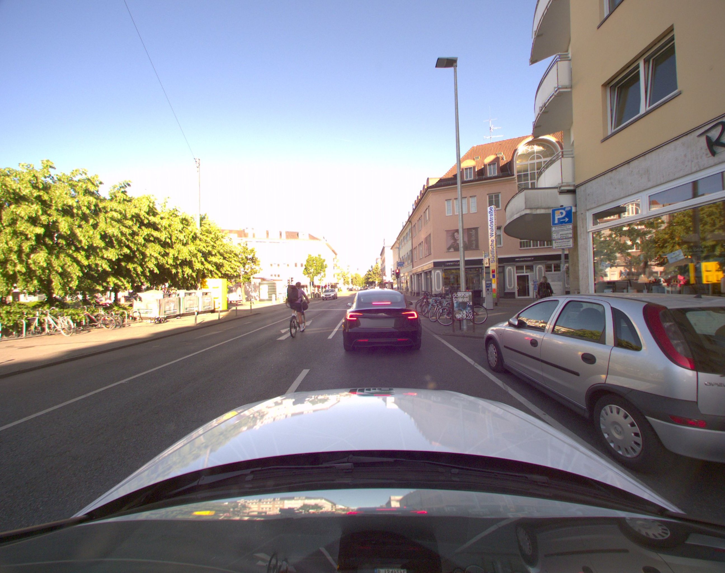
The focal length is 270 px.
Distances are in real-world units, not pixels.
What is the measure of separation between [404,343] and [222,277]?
21196 millimetres

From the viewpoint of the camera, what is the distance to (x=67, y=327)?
10.3 m

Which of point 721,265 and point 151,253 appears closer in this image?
point 721,265

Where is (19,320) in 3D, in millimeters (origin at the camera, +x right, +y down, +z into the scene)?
(-12556, 1282, 9793)

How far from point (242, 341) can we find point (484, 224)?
2407 cm

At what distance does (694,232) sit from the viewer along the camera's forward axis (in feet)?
28.2

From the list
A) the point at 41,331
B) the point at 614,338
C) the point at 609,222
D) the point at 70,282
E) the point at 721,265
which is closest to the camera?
the point at 614,338

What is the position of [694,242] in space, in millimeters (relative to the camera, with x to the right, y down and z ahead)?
(10284, -1320, 8524)

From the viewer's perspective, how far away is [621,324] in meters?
2.44

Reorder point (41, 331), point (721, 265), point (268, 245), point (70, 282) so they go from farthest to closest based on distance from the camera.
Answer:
point (268, 245), point (70, 282), point (41, 331), point (721, 265)

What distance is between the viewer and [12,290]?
9.87 m

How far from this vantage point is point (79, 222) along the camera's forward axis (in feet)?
38.0

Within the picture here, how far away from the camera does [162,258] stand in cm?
1526

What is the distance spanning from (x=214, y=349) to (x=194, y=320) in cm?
922

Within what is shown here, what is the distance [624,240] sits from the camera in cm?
821

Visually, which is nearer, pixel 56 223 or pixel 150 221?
pixel 56 223

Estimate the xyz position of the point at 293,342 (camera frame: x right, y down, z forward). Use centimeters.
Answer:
(-208, 160, 759)

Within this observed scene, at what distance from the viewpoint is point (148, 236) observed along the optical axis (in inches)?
568

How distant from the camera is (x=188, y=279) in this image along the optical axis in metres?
18.2

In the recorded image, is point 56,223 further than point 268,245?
No

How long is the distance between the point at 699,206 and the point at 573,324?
591 centimetres

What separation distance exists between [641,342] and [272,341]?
25.5 ft

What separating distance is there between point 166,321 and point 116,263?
4107 millimetres
